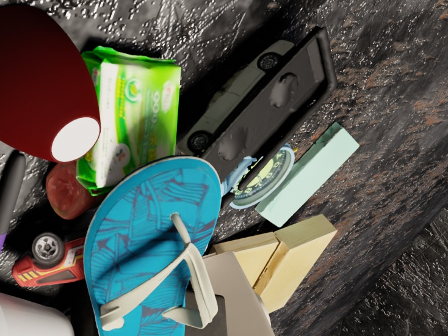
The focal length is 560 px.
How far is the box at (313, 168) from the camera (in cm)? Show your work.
Edge pixels: (348, 132), (266, 219)
Physical size ~ 19.6 cm
Size in the image = sqrt((348 - 266)**2 + (219 - 132)**2) = 120 px
Distance from the camera = focal length * physical size / size in the image = 560 * 19.6 / 120 = 91.5 cm
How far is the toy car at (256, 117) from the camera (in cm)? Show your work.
Edge pixels: (325, 28), (207, 162)
Physical size ~ 18.3 cm
Size in the image = sqrt((325 - 207)**2 + (162 - 28)**2) = 179 px
Distance from the camera = focal length * physical size / size in the image = 560 * 18.3 / 179 = 57.3 cm
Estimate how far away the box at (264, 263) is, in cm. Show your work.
Edge pixels: (323, 215), (253, 291)
Physical size ~ 18.9 cm
Size in the image = sqrt((323 - 253)**2 + (291 - 215)**2) = 103 px
Distance from the camera = focal length * physical size / size in the image = 560 * 18.9 / 103 = 102.8 cm
